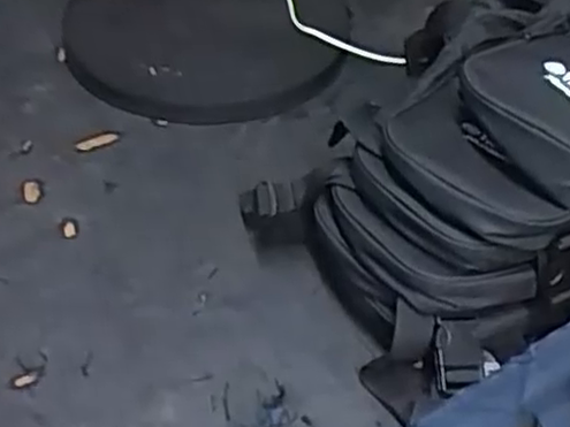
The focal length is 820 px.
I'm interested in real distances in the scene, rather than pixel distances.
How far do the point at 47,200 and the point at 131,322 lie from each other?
154 mm

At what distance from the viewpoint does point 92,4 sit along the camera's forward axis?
2.769ft

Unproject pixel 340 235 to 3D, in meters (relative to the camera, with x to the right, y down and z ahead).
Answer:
(0.040, 0.016, 0.583)

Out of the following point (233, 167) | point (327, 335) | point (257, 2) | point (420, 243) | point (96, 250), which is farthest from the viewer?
point (257, 2)

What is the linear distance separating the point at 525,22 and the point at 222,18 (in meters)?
0.337

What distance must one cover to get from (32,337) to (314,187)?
0.741 ft

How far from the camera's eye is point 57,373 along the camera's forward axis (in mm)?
568

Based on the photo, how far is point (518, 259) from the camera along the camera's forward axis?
1.699 ft

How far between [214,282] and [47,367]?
13.4 centimetres

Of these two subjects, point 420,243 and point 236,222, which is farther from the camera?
point 236,222

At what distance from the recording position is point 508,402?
1.674 feet

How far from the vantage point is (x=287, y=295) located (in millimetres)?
622

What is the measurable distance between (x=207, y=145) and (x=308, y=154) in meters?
0.090

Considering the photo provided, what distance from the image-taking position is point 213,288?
62.9 cm

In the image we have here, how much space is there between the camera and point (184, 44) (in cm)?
81.1

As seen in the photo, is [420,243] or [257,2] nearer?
[420,243]

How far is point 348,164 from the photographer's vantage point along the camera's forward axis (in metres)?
0.595

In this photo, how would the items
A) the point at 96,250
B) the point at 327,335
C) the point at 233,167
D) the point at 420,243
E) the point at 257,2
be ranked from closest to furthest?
1. the point at 420,243
2. the point at 327,335
3. the point at 96,250
4. the point at 233,167
5. the point at 257,2

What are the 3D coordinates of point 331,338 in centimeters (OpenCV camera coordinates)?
(3.3, 9.1, 58.8)

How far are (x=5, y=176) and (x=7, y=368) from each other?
195 mm

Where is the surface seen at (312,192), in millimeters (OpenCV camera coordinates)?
(21, -15, 610)

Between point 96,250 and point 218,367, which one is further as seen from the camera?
point 96,250

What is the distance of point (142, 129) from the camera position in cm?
76.7
